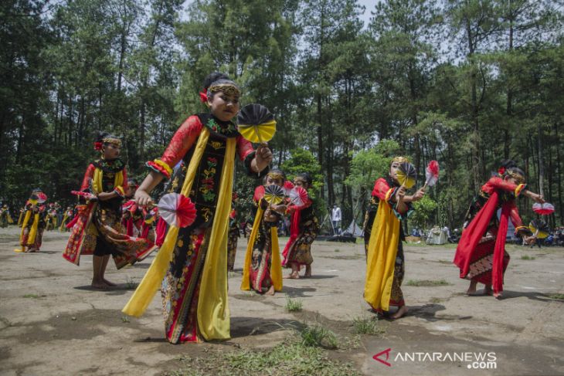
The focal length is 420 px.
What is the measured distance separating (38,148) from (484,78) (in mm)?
33216

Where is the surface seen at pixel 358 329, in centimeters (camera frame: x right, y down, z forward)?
(66, 121, 358)

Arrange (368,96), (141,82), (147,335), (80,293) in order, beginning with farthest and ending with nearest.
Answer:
(368,96) → (141,82) → (80,293) → (147,335)

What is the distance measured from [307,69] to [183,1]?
10.7 m

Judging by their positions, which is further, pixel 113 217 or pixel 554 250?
pixel 554 250

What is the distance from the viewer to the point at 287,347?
3.01 m

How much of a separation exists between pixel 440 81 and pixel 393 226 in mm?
26416

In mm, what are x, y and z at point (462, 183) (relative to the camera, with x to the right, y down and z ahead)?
(13550, -348, 31562)

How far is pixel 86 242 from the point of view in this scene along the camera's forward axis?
5723 mm

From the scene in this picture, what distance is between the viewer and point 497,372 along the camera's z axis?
8.77 feet

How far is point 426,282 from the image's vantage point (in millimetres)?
6812

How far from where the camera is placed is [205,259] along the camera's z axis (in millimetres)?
3416

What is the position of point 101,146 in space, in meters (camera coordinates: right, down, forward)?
(-2.56, -0.59, 5.96)

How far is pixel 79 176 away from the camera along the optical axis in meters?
31.6

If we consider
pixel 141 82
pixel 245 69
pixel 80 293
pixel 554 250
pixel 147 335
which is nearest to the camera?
pixel 147 335

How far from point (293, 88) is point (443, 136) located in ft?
36.2

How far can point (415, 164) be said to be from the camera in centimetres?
2969

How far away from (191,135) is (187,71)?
23685 mm

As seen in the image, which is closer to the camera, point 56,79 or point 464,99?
point 464,99

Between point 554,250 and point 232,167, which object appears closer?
point 232,167

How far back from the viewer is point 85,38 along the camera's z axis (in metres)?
30.0

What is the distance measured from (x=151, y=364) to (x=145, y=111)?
31.5 m

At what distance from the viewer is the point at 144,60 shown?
2877 centimetres
